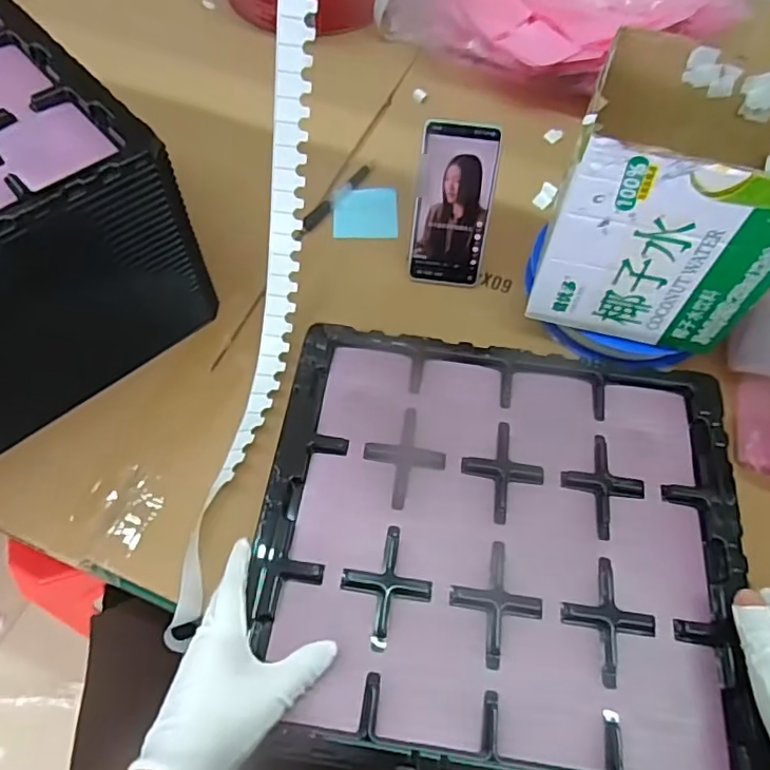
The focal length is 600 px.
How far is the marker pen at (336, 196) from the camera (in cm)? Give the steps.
Edge pixels: (294, 236), (370, 166)
Actual span across the view ≈ 12.5 cm
Span in the image = √((370 - 294)² + (236 - 166)²) = 103 px
Depth = focal length × actual span / span in the image = 600 × 12.5 / 103 = 72.8 cm
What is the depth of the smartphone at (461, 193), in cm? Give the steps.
Edge pixels: (464, 123), (442, 283)
Actual span across the view ≈ 17.0 cm
Span in the image = √((464 - 442)² + (283 - 123)²) = 162 px
Depth = focal length × actual span / span in the image = 600 × 17.0 / 162 = 63.0 cm
